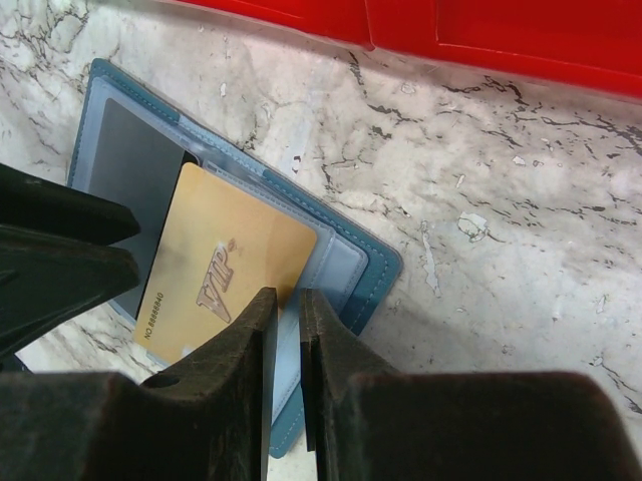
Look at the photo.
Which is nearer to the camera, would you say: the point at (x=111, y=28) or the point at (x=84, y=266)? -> point at (x=84, y=266)
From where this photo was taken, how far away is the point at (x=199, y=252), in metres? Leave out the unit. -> 0.170
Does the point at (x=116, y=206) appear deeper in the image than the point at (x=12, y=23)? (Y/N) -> N
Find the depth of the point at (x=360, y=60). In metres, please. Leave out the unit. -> 0.131
